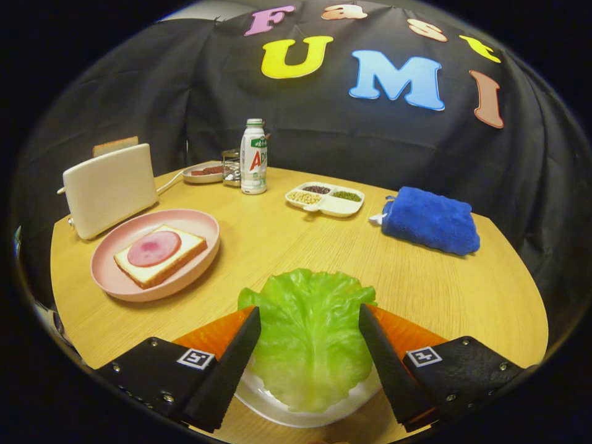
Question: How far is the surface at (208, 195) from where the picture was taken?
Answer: The distance between the lens and the surface at (208, 195) is 0.462 m.

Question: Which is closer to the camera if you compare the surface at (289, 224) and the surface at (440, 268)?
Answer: From the camera's viewpoint, the closer of the surface at (289, 224) and the surface at (440, 268) is the surface at (440, 268).

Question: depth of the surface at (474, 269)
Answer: The depth of the surface at (474, 269) is 0.216 m.

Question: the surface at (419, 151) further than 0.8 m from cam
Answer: No.

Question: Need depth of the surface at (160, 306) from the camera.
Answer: The camera sees the surface at (160, 306) at a depth of 0.162 m.

